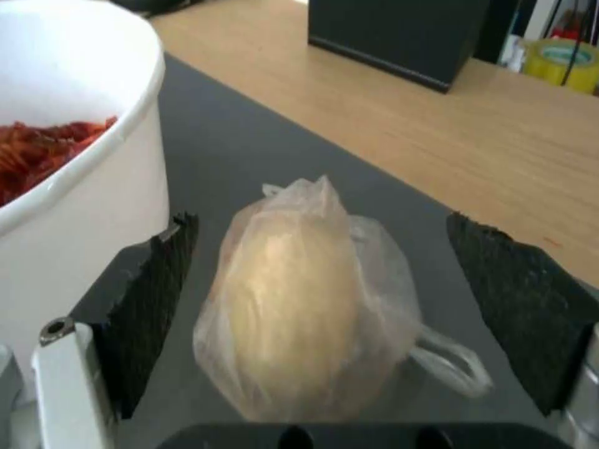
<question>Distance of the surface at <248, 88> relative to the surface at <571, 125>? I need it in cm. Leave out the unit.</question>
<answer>35.5</answer>
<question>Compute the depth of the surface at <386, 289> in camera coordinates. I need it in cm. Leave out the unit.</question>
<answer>16.0</answer>
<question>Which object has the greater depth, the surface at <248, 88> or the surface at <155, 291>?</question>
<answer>surface at <248, 88></answer>
